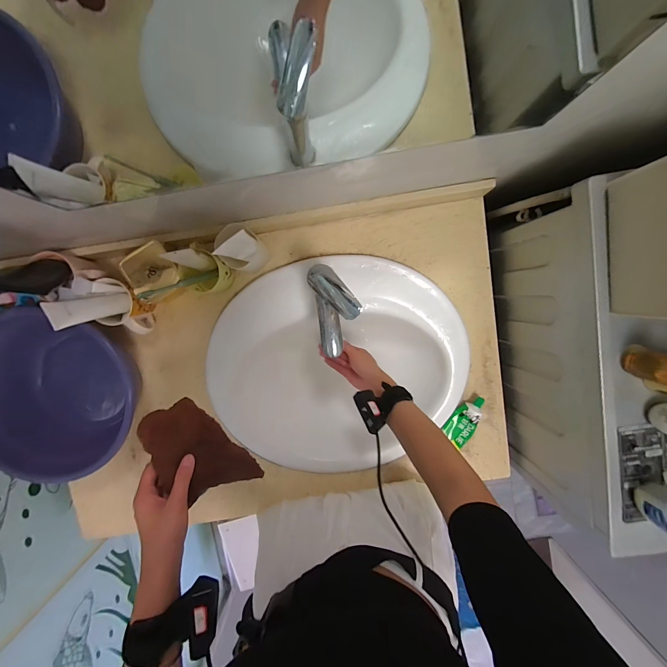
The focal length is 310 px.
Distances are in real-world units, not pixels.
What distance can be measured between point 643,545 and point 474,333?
40.3cm

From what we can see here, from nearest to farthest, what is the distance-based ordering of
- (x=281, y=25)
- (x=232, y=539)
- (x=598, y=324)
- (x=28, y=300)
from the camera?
(x=598, y=324), (x=281, y=25), (x=28, y=300), (x=232, y=539)

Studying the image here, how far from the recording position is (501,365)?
0.66 meters

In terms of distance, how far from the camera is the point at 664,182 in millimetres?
332

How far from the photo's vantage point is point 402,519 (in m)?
0.52

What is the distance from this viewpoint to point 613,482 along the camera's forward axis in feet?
1.46

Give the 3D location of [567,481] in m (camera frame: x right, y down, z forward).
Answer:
(0.407, 0.257, 0.531)

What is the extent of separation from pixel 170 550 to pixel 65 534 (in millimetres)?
608

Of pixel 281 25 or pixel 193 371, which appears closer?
pixel 281 25

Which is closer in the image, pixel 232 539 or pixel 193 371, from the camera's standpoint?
pixel 193 371

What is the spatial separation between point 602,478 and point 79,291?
2.942 feet

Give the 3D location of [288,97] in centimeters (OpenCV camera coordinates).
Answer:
(-6.5, -34.1, 44.1)

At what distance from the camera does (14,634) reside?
598mm

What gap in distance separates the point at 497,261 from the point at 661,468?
0.42 m

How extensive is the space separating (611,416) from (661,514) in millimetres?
133

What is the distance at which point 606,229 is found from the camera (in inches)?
15.95

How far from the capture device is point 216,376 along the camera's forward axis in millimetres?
652

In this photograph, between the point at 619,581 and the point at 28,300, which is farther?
the point at 619,581

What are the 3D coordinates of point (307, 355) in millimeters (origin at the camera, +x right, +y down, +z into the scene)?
(-64, 53, 743)

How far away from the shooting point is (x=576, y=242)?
0.44 metres

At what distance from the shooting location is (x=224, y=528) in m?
1.25

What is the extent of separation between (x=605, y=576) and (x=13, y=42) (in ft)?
7.92

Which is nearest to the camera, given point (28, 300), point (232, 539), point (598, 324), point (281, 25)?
point (598, 324)
